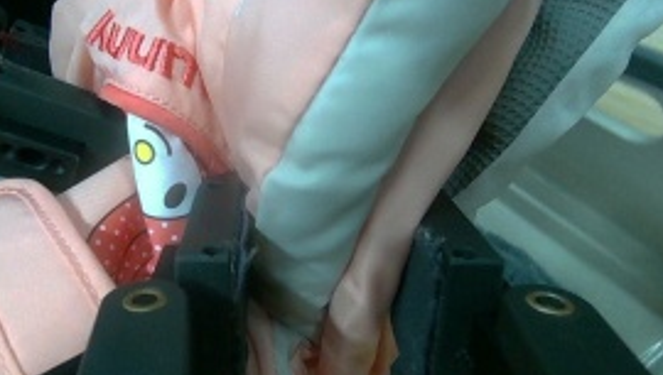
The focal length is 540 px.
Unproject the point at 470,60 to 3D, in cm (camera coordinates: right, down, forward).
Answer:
(1.9, -1.7, 7.6)

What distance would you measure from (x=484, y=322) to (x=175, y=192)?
0.169 feet

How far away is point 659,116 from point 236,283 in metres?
0.20

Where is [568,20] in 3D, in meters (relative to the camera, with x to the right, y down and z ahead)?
(0.044, -0.032, 0.108)

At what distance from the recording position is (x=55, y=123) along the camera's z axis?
105 millimetres

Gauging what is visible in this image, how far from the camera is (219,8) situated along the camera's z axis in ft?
0.27

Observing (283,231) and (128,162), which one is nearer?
(283,231)

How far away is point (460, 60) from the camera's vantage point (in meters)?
0.07

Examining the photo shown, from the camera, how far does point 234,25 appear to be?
77 millimetres

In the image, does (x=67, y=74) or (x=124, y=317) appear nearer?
(x=124, y=317)

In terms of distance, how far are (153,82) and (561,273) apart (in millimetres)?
202

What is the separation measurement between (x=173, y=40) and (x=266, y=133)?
2.5cm

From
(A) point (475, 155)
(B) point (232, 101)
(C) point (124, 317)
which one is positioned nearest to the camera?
(C) point (124, 317)

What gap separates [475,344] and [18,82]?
95 mm

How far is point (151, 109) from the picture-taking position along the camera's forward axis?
0.08 m

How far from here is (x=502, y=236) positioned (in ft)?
0.82

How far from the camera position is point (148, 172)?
86mm

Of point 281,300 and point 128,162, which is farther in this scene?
point 128,162

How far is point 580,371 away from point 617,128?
177 millimetres

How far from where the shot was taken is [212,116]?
0.09 m

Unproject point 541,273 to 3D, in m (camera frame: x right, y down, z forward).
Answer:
(0.085, 0.035, 0.230)

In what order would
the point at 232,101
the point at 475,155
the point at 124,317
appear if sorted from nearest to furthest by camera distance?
the point at 124,317, the point at 232,101, the point at 475,155

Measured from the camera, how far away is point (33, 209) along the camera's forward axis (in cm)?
8.4
